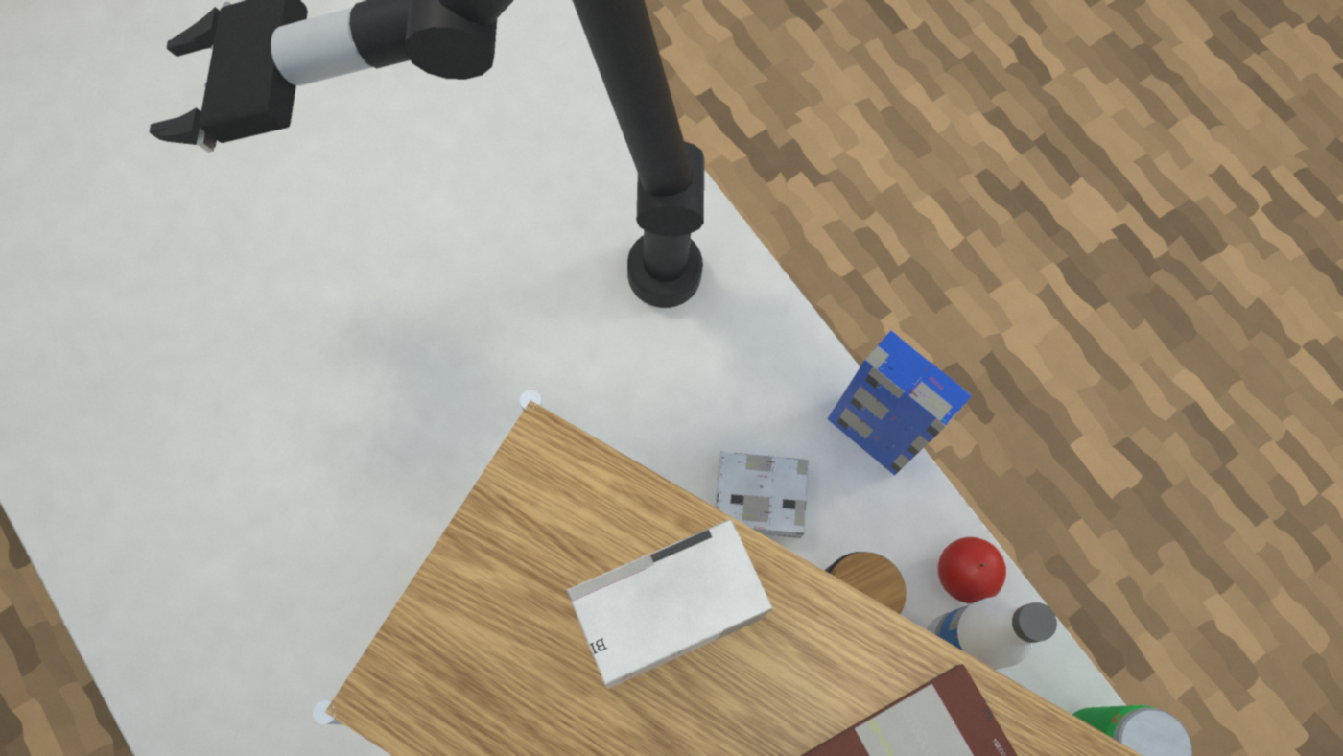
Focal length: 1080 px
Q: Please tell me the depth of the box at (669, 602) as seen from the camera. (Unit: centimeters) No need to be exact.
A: 64 cm
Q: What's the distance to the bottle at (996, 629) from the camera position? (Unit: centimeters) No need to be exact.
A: 90 cm
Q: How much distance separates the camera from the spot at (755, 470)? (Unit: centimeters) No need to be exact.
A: 108 cm
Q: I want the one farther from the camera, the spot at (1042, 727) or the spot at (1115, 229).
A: The spot at (1115, 229)
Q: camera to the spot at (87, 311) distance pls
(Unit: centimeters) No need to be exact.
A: 114 cm
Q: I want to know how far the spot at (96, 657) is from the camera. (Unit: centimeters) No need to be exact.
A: 103 cm
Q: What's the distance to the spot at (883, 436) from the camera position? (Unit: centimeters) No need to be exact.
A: 105 cm
